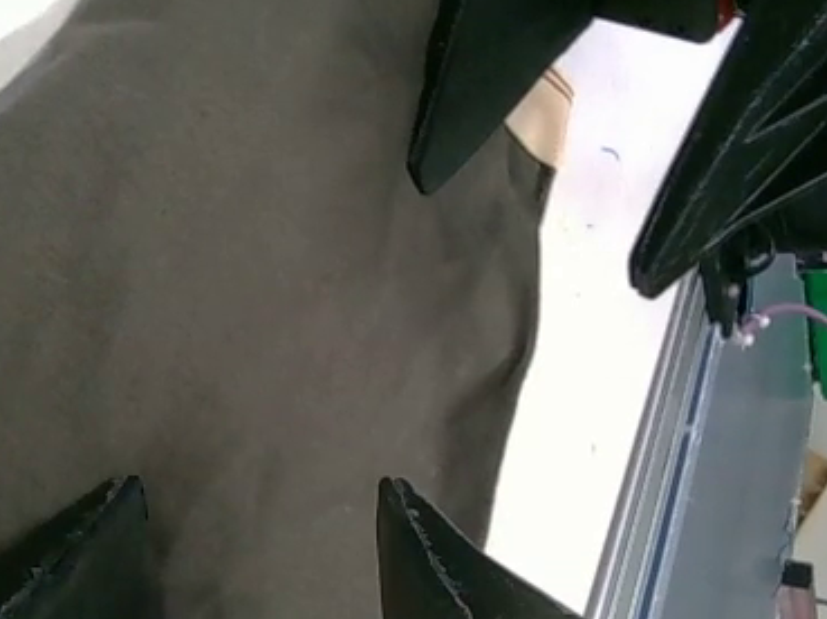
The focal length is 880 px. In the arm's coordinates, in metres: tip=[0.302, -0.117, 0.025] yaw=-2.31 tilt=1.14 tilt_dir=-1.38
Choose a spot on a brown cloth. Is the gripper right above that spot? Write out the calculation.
Brown cloth: at (182, 274)
Going straight down, the gripper lands at: (185, 481)
Offset right in the image ~ -0.003 m
Offset up in the image ~ 0.037 m
Image right, in the arm's axes = (cos(yaw), sin(yaw)) = (cos(-2.31), sin(-2.31)) = (-0.674, -0.739)
Image up, in the arm's axes = (-sin(yaw), cos(yaw)) = (0.739, -0.674)
Move = offset right * image right + offset up * image up = -0.003 * (-0.674, -0.739) + 0.037 * (0.739, -0.674) = (0.029, -0.023) m
New position = tip + move = (0.302, -0.117) + (0.029, -0.023) = (0.331, -0.140) m
Distance to move = sqrt(0.029**2 + (-0.023)**2) = 0.037 m
Lined up (within 0.02 m)? 0.037 >= 0.02, so no
